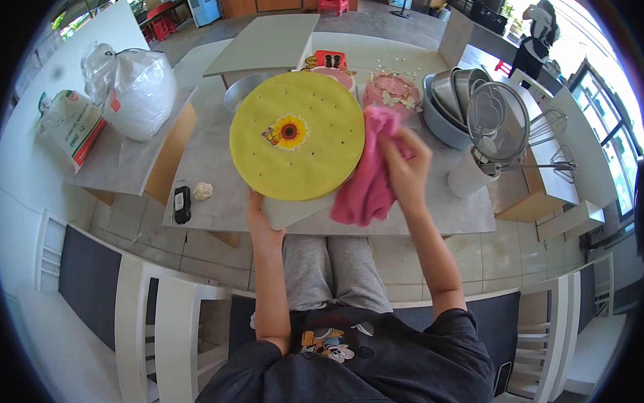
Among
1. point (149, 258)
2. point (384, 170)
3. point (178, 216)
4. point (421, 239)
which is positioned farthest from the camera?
point (149, 258)

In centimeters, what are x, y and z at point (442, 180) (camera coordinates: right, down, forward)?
(35.4, -6.3, 56.0)

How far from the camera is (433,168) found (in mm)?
578

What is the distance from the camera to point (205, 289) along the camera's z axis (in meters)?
0.432

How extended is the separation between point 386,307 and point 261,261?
1.134 ft

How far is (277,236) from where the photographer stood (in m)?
0.342

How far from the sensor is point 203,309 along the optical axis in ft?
2.518

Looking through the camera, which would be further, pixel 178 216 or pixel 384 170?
pixel 178 216

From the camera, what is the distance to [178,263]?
90.0 cm

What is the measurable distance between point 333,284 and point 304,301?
0.349ft

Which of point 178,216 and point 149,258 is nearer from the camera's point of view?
point 178,216

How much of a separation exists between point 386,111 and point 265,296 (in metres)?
0.342

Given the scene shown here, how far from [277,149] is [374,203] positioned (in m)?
0.151

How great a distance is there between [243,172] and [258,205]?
79 millimetres

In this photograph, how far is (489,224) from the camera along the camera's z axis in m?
0.515

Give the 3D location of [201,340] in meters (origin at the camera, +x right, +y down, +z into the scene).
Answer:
(-0.559, 0.637, 0.725)

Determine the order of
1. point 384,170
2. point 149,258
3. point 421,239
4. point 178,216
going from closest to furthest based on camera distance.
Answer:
point 384,170 → point 421,239 → point 178,216 → point 149,258

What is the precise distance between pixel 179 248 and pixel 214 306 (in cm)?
36.3

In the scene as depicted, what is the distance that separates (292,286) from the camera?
48.1 cm

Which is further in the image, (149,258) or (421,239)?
(149,258)

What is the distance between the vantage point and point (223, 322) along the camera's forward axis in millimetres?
821

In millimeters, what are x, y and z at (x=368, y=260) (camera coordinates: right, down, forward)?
(116, 145, 512)

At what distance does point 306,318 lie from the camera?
402mm
